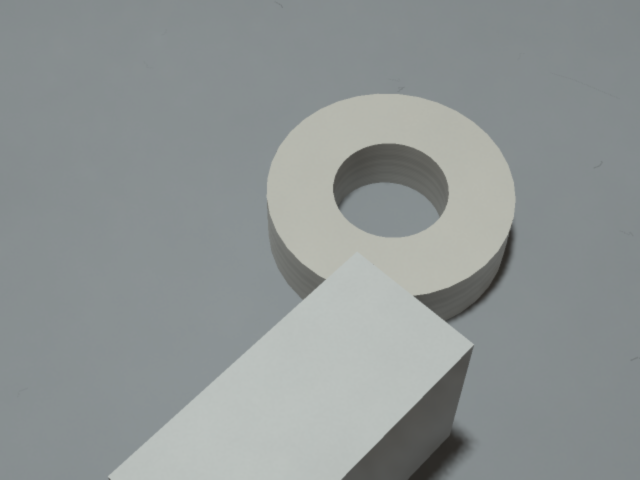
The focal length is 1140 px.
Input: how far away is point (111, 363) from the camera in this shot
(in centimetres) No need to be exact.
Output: 31 cm
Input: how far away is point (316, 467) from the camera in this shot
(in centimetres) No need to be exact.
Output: 24 cm
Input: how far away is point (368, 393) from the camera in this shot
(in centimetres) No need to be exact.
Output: 25 cm
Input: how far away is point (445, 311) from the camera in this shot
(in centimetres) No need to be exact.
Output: 31 cm
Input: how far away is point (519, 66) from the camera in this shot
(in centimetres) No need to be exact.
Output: 36 cm
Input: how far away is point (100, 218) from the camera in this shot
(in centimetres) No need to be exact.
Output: 33 cm
